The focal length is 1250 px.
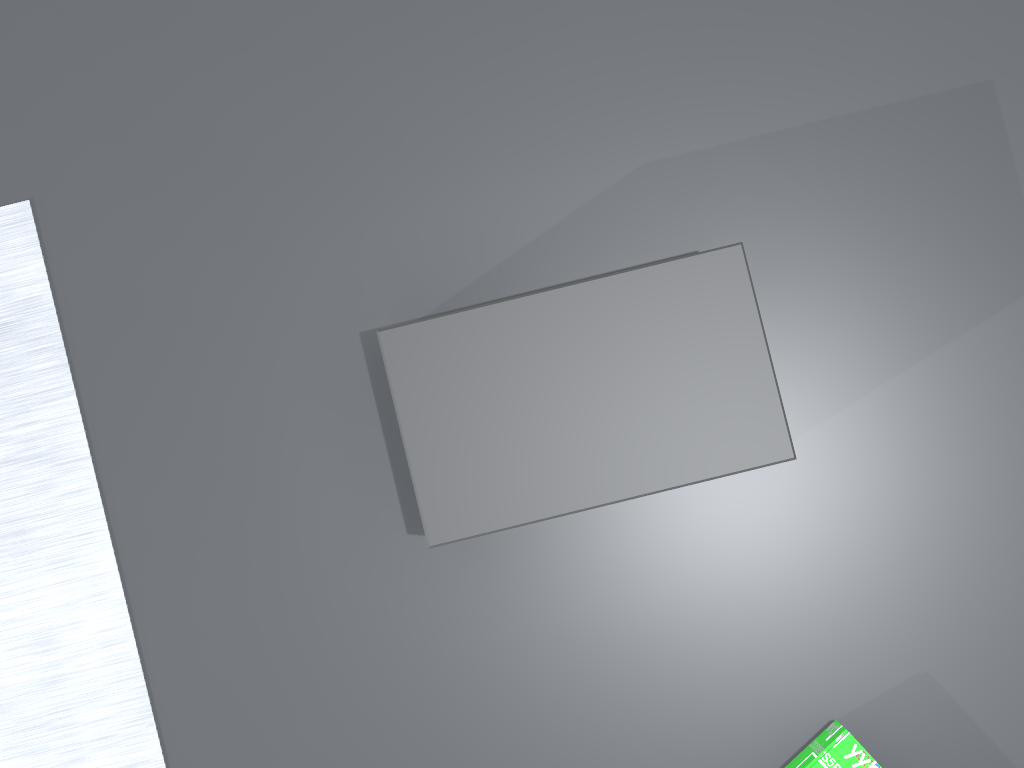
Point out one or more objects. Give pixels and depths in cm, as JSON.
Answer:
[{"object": "box", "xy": [585, 395], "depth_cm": 39.3}]

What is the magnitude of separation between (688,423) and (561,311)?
5.3 centimetres

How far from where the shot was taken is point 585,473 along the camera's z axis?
1.288 feet

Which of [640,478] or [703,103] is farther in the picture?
[703,103]

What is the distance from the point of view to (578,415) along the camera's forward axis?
0.39m

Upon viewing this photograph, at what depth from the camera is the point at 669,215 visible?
44.0 cm

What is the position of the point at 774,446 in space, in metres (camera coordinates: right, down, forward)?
(0.082, 0.020, 0.393)

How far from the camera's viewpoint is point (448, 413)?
39.3cm

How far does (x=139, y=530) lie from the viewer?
17.17 inches

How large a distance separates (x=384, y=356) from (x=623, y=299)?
7.7 centimetres

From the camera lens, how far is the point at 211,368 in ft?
1.44

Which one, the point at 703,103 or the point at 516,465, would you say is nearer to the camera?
the point at 516,465

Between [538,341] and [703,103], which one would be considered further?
[703,103]

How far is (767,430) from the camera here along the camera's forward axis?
0.39m

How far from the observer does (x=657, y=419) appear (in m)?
0.39

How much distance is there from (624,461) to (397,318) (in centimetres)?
10.0

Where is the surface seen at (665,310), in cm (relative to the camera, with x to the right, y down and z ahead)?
(4.8, -2.3, 39.4)

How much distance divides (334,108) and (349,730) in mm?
217
